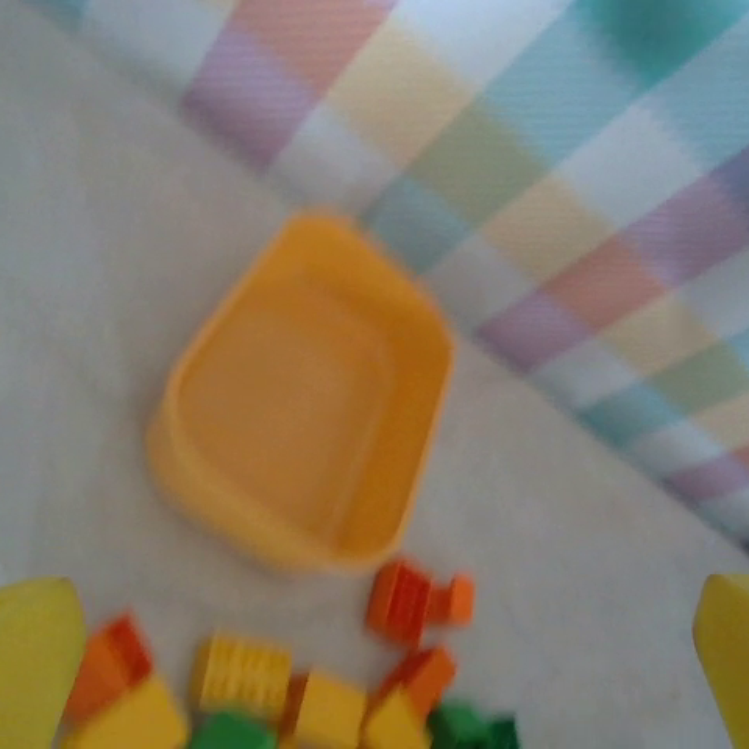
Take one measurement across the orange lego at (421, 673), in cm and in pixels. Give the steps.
Real size ≈ 3.7 cm
Endpoints: (407, 697), (438, 646)
Size in the image = √((438 - 407)² + (697 - 646)²) = 60 px
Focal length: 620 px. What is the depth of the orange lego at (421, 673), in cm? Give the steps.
Distance = focal length × real size / size in the image = 620 × 3.7 / 60 = 38.2 cm
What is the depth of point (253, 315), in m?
0.436
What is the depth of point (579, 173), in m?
0.503
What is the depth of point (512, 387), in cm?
62.5
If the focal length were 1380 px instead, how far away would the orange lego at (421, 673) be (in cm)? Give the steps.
Distance = focal length × real size / size in the image = 1380 × 3.7 / 60 = 85.1 cm
